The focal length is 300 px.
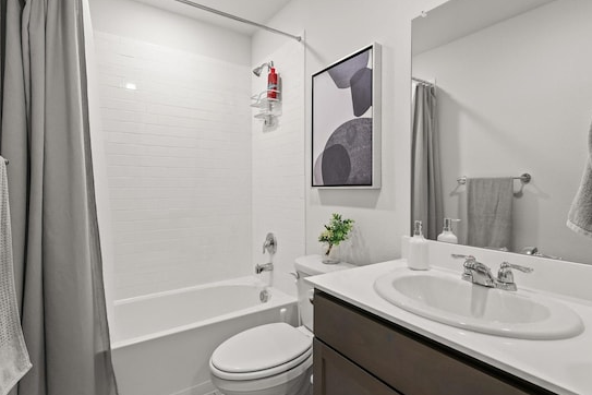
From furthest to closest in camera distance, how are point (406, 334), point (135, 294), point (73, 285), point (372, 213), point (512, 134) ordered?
point (135, 294)
point (372, 213)
point (73, 285)
point (512, 134)
point (406, 334)

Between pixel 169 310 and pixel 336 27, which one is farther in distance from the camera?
pixel 169 310

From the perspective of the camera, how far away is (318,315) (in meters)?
1.08

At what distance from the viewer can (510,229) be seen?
1.05 metres

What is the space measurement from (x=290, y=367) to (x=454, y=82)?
4.60 ft

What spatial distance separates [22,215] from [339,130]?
5.03 feet

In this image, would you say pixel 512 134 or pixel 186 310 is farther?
pixel 186 310

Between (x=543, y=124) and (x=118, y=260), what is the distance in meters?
2.51

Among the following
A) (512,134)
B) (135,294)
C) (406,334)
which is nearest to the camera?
(406,334)

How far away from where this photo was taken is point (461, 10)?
1.17m

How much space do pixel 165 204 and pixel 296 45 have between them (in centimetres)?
155

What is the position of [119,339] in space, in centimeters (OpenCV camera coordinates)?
(-104, 84, 176)

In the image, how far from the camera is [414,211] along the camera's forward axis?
137 centimetres

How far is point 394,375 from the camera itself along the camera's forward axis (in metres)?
0.80

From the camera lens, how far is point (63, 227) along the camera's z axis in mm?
1266

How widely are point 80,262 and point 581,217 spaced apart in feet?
5.78

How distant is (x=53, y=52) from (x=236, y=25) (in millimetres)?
1551

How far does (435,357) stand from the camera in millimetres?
711

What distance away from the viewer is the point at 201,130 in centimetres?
247

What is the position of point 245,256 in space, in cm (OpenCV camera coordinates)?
(-45, 53, 270)

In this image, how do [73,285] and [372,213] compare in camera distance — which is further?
[372,213]

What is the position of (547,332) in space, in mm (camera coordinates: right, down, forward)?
(548, 293, 669)

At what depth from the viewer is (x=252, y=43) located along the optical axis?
266 cm
